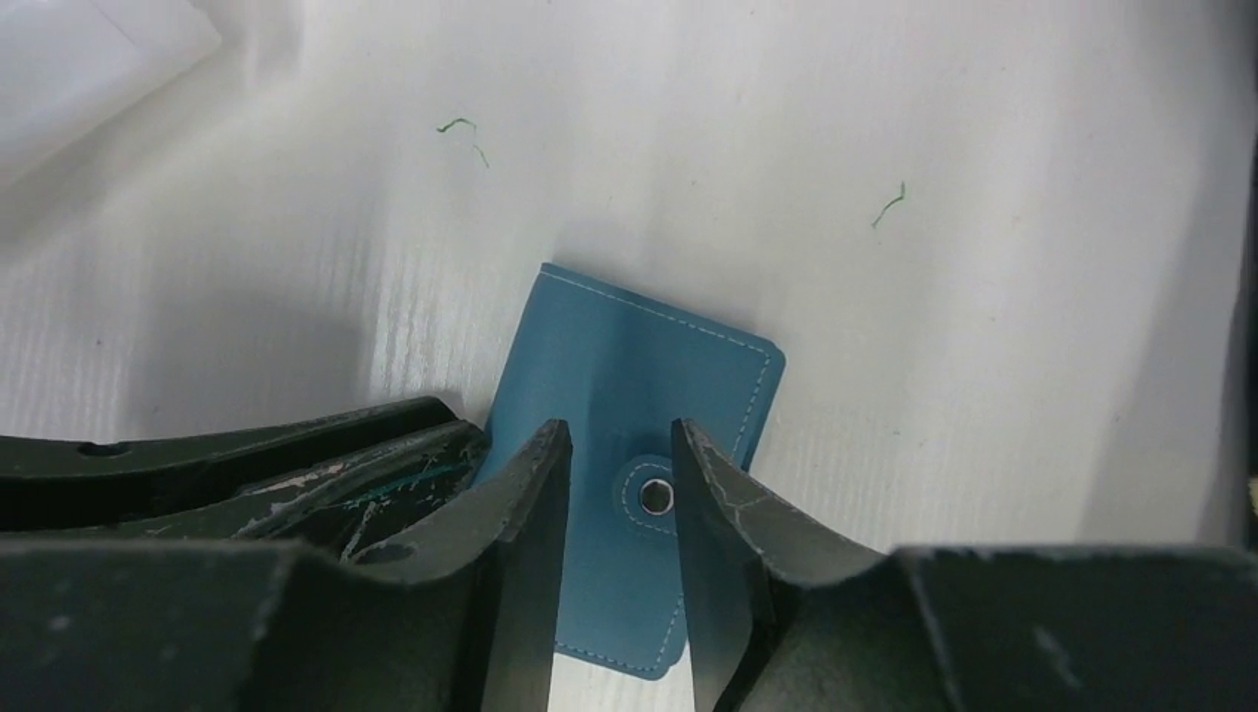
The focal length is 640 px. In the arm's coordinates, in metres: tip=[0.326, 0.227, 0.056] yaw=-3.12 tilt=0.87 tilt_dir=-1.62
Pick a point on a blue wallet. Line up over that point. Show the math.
Blue wallet: pixel (622, 364)
Going straight down, the gripper lands at: (611, 415)
Error right in the image: about 0.003 m
Error up in the image: about 0.015 m
Image right, in the arm's axes = (cos(yaw), sin(yaw)) = (cos(-3.12), sin(-3.12)) = (-1.000, -0.022)
Image up, in the arm's axes = (-sin(yaw), cos(yaw)) = (0.022, -1.000)
Move = error right * image right + error up * image up = 0.003 * (-1.000, -0.022) + 0.015 * (0.022, -1.000) = (-0.003, -0.015) m
New position = tip + move = (0.326, 0.227) + (-0.003, -0.015) = (0.323, 0.212) m
Length of the move = sqrt((-0.003)^2 + (-0.015)^2) = 0.015 m
Lined up before moving (within 0.02 m)? 0.015 < 0.02, so yes
